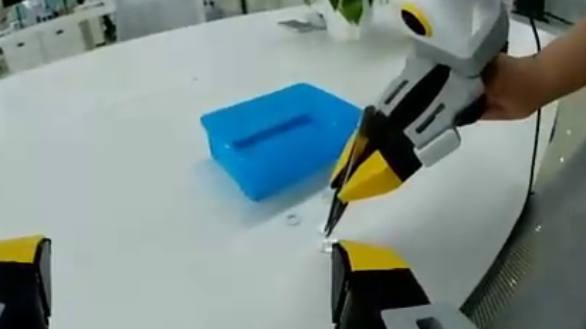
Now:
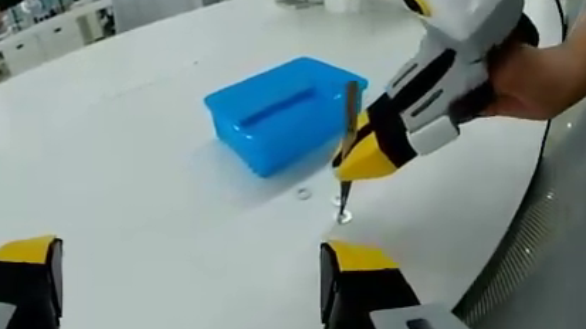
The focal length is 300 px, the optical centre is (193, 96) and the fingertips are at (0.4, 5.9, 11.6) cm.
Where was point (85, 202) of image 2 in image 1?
[77, 206]
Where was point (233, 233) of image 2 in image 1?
[222, 252]
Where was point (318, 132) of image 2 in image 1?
[310, 159]
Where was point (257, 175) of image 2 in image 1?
[249, 198]
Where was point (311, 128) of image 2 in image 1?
[303, 154]
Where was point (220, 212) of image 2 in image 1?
[210, 231]
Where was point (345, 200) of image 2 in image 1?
[331, 229]
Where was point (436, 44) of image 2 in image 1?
[425, 61]
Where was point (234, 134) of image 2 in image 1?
[228, 155]
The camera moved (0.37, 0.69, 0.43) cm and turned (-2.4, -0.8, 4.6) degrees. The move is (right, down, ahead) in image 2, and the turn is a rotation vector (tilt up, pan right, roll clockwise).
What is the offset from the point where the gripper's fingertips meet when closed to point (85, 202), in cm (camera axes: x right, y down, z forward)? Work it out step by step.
Same point in image 1: (77, 206)
Lens distortion: too large to triangulate
Depth by eye: about 32.5 cm
Right of the camera: about -12.9 cm
Down from the camera: about 12.6 cm
From the fingertips = (right, down, depth) - fingertips = (-12.9, 12.6, 32.5) - (0.4, 5.9, 11.6) = (-13.3, 6.7, 20.9) cm
Is that point where the fingertips would close? no
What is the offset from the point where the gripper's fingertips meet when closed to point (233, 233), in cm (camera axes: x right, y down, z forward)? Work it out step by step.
Same point in image 1: (222, 252)
Lens distortion: too large to triangulate
Depth by eye: about 24.6 cm
Right of the camera: about 3.5 cm
Down from the camera: about 12.2 cm
From the fingertips = (right, down, depth) - fingertips = (3.5, 12.2, 24.6) - (0.4, 5.9, 11.6) = (3.1, 6.3, 13.0) cm
Is that point where the fingertips would close? no
